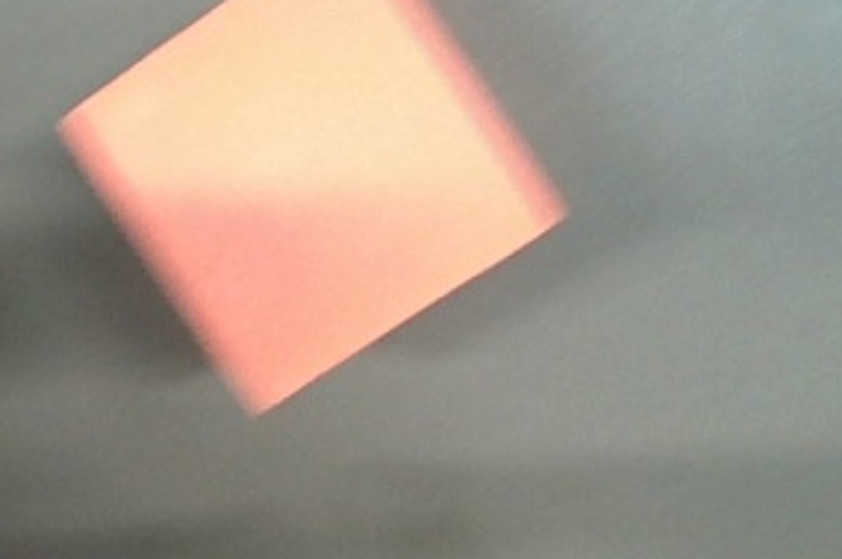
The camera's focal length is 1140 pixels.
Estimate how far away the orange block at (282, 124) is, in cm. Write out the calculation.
Actual size ~ 6.1 cm
Endpoints: (207, 14), (412, 316)
Apparent size = sqrt((412 - 207)**2 + (316 - 14)**2) = 365 px
Depth = focal length * actual size / apparent size = 1140 * 6.1 / 365 = 19.1 cm
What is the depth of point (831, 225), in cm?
23.6
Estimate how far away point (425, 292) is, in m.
0.191
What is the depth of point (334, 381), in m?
0.254
